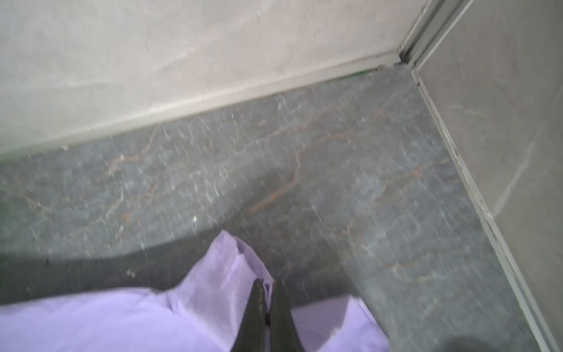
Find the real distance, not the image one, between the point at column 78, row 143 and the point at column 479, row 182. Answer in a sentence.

The distance separating the point at column 78, row 143 and the point at column 479, row 182 is roughly 0.647 meters.

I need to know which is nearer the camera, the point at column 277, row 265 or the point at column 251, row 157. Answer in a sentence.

Of the point at column 277, row 265 and the point at column 251, row 157, the lower depth value goes to the point at column 277, row 265.

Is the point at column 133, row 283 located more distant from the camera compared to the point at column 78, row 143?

no

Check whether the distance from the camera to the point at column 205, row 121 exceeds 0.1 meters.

yes

